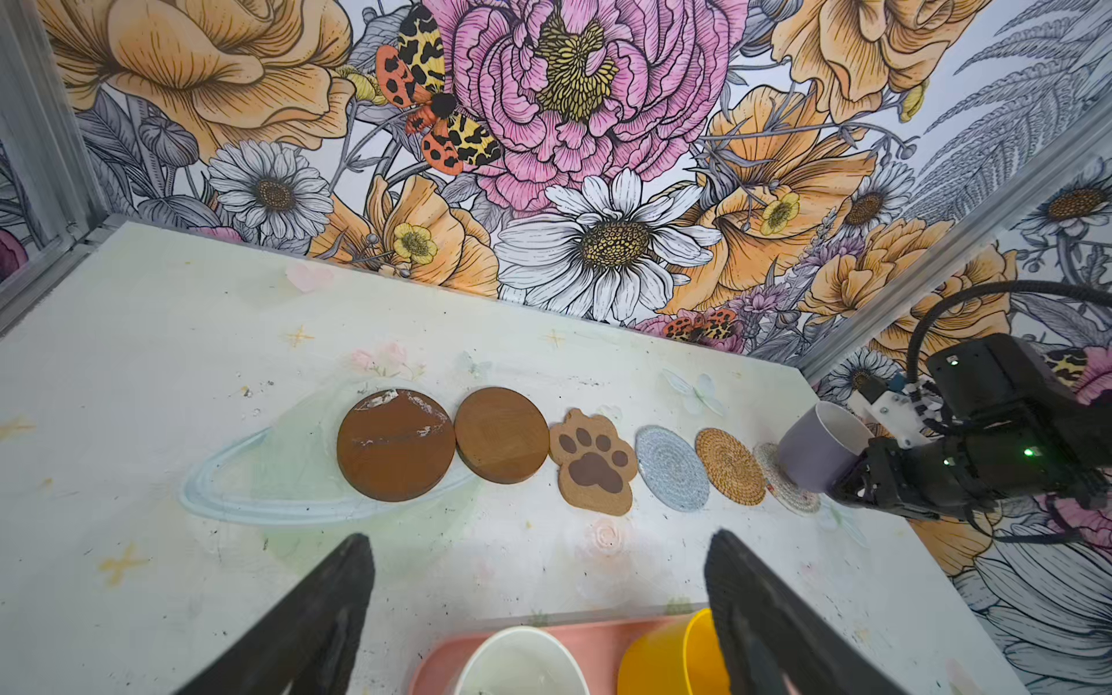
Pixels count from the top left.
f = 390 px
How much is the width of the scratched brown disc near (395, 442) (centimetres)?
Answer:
10.7 centimetres.
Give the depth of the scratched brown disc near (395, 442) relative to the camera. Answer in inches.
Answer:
14.9 inches.
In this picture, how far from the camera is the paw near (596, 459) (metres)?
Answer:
0.463 metres.
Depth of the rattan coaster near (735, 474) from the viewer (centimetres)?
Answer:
53.8 centimetres.
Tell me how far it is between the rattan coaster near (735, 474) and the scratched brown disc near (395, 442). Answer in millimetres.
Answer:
447 millimetres.
